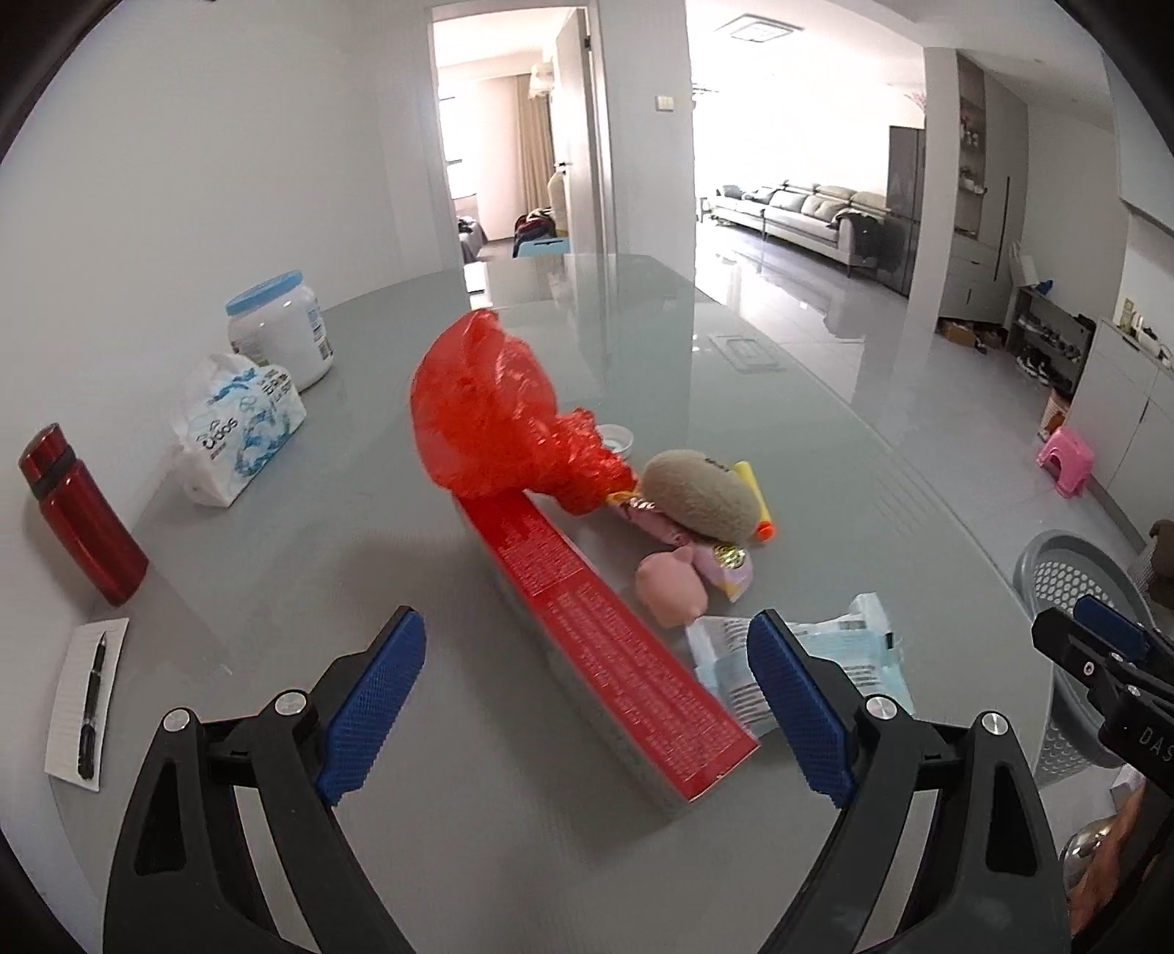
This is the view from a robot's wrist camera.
<question>versus the white jar, is the red plastic bag at (491, 428) farther or closer in camera depth?</question>
<answer>closer</answer>
<question>Which side of the image would the white jar move toward on its way to the red plastic bag at (491, 428), the left or the right?</question>
<answer>right</answer>
<question>Is the red plastic bag at (491, 428) less than 10 cm wide? (yes/no)</question>
<answer>Yes.</answer>
